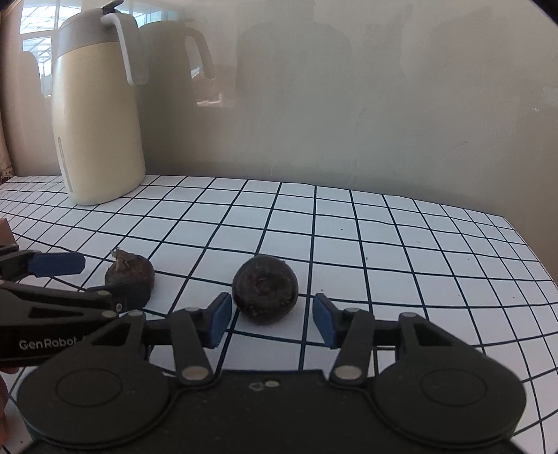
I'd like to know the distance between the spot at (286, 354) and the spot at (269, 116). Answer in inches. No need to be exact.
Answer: Best guess: 12 inches.
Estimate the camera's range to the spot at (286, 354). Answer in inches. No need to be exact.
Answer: Looks like 6 inches.
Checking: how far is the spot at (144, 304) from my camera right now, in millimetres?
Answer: Estimated at 170 millimetres.
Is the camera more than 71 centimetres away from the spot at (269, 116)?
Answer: no
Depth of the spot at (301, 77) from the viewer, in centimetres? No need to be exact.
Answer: The depth is 30 centimetres.
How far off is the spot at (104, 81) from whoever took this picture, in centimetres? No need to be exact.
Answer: Depth: 22 centimetres.
